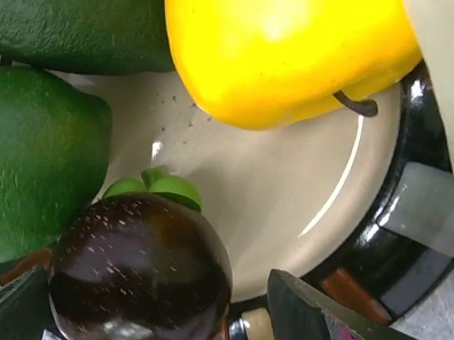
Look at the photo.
Question: If a vertical crop line were drawn between the dark round fruit @ (140, 277) and the yellow fruit @ (284, 24), which side, right or left, should you keep to retain the yellow fruit @ (284, 24)?
Answer: Right

Question: If you cropped rows off the bottom of the photo one at a time, which of the yellow fruit @ (284, 24) or the dark round fruit @ (140, 277) would disappear first?
Answer: The dark round fruit

Question: To stop the yellow fruit @ (284, 24) from being pushed sideways into the dark round fruit @ (140, 277), which side of the yellow fruit @ (284, 24) should a stopper go on, left or right, as the camera sees it?
Answer: Left

